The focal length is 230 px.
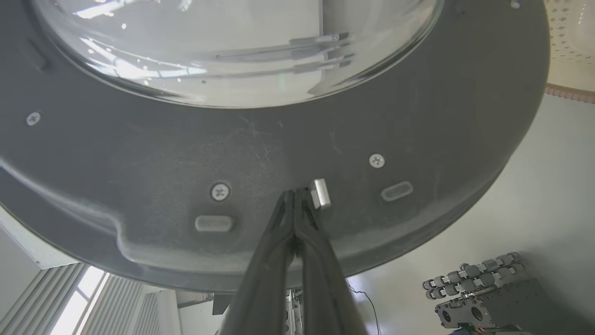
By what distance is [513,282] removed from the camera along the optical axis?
1.399ft

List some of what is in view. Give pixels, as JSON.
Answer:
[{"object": "small metal latch", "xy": [320, 192]}]

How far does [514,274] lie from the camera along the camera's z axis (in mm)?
434

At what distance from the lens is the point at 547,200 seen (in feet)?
1.28

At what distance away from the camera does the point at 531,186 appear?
0.41 metres

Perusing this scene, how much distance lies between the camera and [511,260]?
442 millimetres

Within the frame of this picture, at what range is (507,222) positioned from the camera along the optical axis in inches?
18.18

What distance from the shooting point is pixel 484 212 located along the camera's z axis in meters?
0.51
